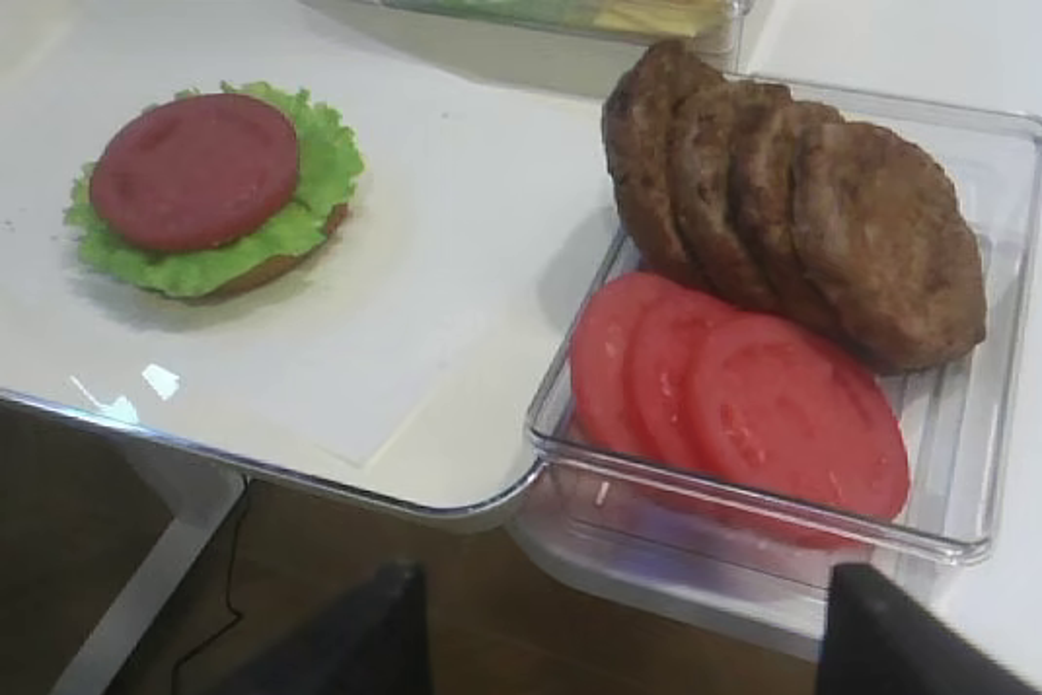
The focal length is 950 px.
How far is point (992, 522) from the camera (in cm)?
26.1
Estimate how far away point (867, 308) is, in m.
0.30
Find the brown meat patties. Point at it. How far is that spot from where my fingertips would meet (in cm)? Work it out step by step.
Where the fingertips would meet: pixel (625, 632), depth ≈ 12.2 cm
Brown meat patties: pixel (818, 215), depth ≈ 30.1 cm
Ahead = object depth - fingertip depth = 30.1 - 12.2 = 17.9 cm
Right of the fingertips ≈ 6.0 cm
Down from the fingertips ≈ -9.6 cm
Straight-line distance = sqrt(ahead^2 + right^2 + down^2) = sqrt(17.9^2 + 6.0^2 + (-9.6)^2) = 21.2 cm
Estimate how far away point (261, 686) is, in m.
0.09
